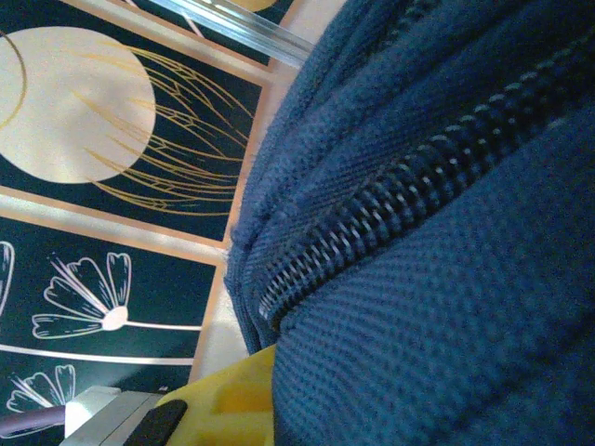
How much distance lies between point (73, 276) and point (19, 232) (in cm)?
9.7

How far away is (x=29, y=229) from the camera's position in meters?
0.533

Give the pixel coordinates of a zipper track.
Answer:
(390, 204)

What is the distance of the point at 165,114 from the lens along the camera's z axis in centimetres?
62.6

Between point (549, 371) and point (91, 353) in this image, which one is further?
point (91, 353)

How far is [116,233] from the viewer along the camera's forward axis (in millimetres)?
579

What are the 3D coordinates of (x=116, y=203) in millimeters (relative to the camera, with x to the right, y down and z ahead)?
(-288, -37, 583)

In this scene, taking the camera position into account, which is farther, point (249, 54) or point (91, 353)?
point (249, 54)

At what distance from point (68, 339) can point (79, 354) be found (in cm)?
2.8

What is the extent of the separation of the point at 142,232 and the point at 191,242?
0.078 m

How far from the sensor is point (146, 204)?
23.67 inches

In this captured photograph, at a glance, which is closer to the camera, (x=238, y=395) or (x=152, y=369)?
(x=238, y=395)

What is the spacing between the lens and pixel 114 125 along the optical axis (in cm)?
59.1

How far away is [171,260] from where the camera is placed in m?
0.609

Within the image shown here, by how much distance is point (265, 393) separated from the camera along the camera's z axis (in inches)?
2.78

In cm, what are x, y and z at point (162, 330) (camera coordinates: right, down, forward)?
(-21.9, 16.8, 59.3)

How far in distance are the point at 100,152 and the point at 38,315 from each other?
10.23 inches

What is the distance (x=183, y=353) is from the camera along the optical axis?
60.3 centimetres
